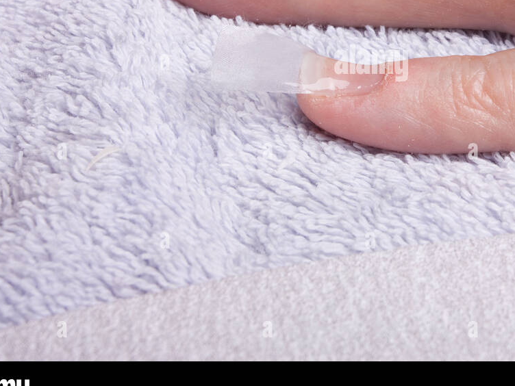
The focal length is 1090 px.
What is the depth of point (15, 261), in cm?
15.6
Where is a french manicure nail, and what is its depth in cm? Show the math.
Pixel: (283, 66)
Endpoints: (214, 55), (381, 82)
Apparent size = sqrt((381 - 214)^2 + (82 - 55)^2) = 169 px
Physical size: about 2.7 cm
Distance from the camera = focal length * physical size / apparent size = 1090 * 2.7 / 169 = 17.4 cm
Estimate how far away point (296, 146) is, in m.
0.17
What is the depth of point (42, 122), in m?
0.17
